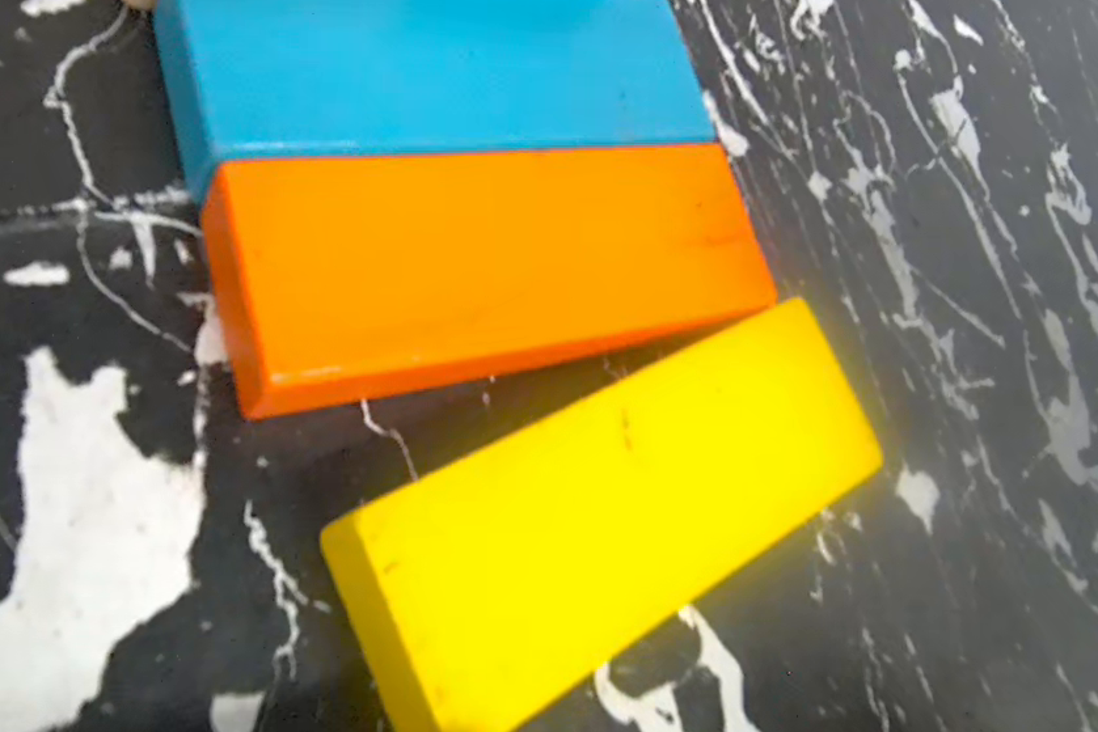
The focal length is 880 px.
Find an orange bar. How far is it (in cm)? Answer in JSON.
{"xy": [422, 270], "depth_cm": 11.8}
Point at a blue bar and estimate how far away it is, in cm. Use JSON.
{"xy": [317, 63], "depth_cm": 12.1}
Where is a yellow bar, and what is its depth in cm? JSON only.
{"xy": [527, 559], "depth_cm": 11.1}
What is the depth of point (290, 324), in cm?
10.8
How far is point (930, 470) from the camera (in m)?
0.17
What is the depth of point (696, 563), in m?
0.12
